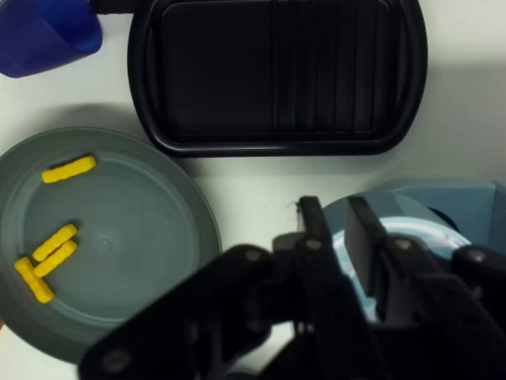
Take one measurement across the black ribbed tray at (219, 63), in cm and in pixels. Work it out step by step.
Physical size ≈ 26.1 cm
Opposite edges: (127, 65), (427, 62)
Size in pixels = sqrt((427 - 127)^2 + (65 - 62)^2) = 300 px
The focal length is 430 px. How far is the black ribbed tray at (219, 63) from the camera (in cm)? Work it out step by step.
Distance from the camera = focal length * physical size / size in pixels = 430 * 26.1 / 300 = 37.4 cm
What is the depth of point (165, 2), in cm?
36.9
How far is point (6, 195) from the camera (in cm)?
43.4
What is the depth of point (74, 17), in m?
0.374
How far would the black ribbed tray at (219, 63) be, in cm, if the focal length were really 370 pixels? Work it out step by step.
Distance from the camera = focal length * physical size / size in pixels = 370 * 26.1 / 300 = 32.2 cm
